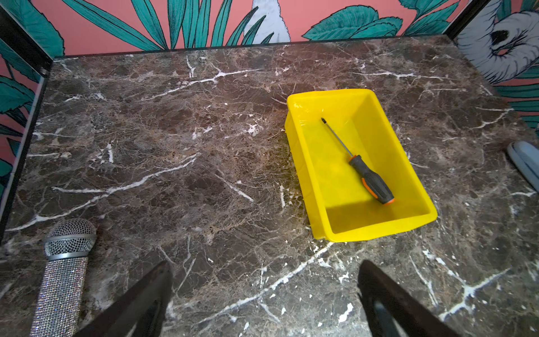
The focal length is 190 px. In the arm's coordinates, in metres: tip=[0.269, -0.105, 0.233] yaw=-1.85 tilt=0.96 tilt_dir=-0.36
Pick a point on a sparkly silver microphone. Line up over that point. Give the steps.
Sparkly silver microphone: at (68, 263)
Spot straight below the gripper: (247, 271)
Offset right in the image ≈ -0.227 m
Offset up in the image ≈ 0.011 m
Image right, in the arm's axes = (cos(yaw), sin(yaw)) = (cos(-1.85), sin(-1.85)) = (-0.276, -0.961)
Image up, in the arm's axes = (-sin(yaw), cos(yaw)) = (0.961, -0.276)
Move = offset right × image right + offset up × image up = -0.227 × (-0.276, -0.961) + 0.011 × (0.961, -0.276) = (0.073, 0.215) m
Goal = tip + move = (0.269, -0.105) + (0.073, 0.215) = (0.342, 0.110) m
Length of the move = √(0.073² + 0.215²) = 0.227 m
Lined up to begin with (within 0.02 m)? 0.227 ≥ 0.02, so no
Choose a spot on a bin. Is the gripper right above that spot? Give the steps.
Bin: at (329, 187)
Spot straight below the gripper: (247, 271)
Offset right in the image ≈ 0.149 m
Offset up in the image ≈ 0.129 m
Image right, in the arm's axes = (cos(yaw), sin(yaw)) = (cos(-1.85), sin(-1.85)) = (-0.276, -0.961)
Image up, in the arm's axes = (-sin(yaw), cos(yaw)) = (0.961, -0.276)
Move = offset right × image right + offset up × image up = 0.149 × (-0.276, -0.961) + 0.129 × (0.961, -0.276) = (0.083, -0.179) m
Goal = tip + move = (0.269, -0.105) + (0.083, -0.179) = (0.352, -0.284) m
Length of the move = √(0.083² + (-0.179)²) = 0.197 m
Lined up (within 0.02 m)? 0.197 ≥ 0.02, so no
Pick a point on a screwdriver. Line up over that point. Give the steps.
Screwdriver: at (370, 177)
Spot straight below the gripper: (247, 271)
Offset right in the image ≈ 0.216 m
Offset up in the image ≈ 0.137 m
Image right, in the arm's axes = (cos(yaw), sin(yaw)) = (cos(-1.85), sin(-1.85)) = (-0.276, -0.961)
Image up, in the arm's axes = (-sin(yaw), cos(yaw)) = (0.961, -0.276)
Move = offset right × image right + offset up × image up = 0.216 × (-0.276, -0.961) + 0.137 × (0.961, -0.276) = (0.072, -0.245) m
Goal = tip + move = (0.269, -0.105) + (0.072, -0.245) = (0.341, -0.350) m
Length of the move = √(0.072² + (-0.245)²) = 0.255 m
Lined up to begin with (within 0.02 m)? 0.255 ≥ 0.02, so no
